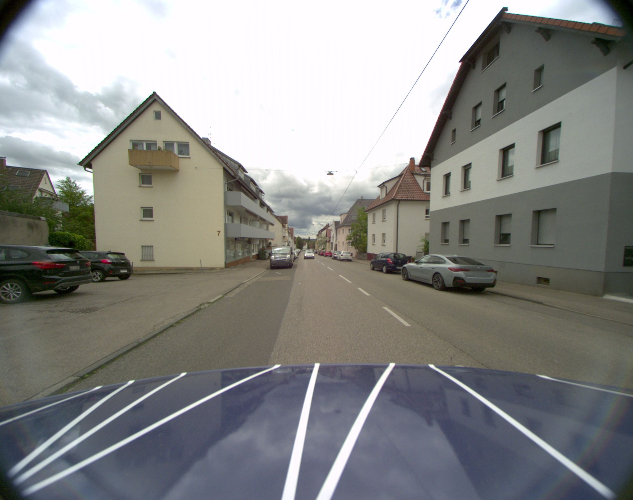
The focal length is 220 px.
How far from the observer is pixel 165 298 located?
7.49 meters

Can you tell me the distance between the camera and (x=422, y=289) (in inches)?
378

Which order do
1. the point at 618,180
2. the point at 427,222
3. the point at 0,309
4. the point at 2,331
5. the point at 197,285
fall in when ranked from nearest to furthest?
the point at 2,331 < the point at 0,309 < the point at 618,180 < the point at 197,285 < the point at 427,222

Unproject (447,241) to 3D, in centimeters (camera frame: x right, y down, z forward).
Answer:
(897, -79, 1533)

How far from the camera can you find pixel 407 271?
1144cm

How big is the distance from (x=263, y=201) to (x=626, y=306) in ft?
101

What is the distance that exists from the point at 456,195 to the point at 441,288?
8.26 meters

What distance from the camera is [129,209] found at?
18.0 m

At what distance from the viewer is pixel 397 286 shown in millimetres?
10120

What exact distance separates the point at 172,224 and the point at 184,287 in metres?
10.9

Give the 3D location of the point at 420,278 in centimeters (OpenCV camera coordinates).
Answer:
(469, 118, 1013)

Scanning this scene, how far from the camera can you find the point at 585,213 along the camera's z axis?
7607 millimetres

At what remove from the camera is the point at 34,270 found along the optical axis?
19.8ft

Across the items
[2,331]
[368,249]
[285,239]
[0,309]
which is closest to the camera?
[2,331]

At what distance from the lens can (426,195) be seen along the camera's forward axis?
2406 cm

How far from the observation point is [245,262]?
83.4 ft

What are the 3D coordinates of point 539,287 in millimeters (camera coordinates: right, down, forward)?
(9073, 1442, 9111)

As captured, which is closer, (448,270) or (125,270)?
(448,270)

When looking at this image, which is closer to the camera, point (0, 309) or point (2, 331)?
point (2, 331)

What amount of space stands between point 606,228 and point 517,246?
118 inches

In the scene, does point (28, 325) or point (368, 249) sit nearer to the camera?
point (28, 325)

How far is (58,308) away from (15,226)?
13.5 metres

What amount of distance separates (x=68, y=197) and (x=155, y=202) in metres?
38.7
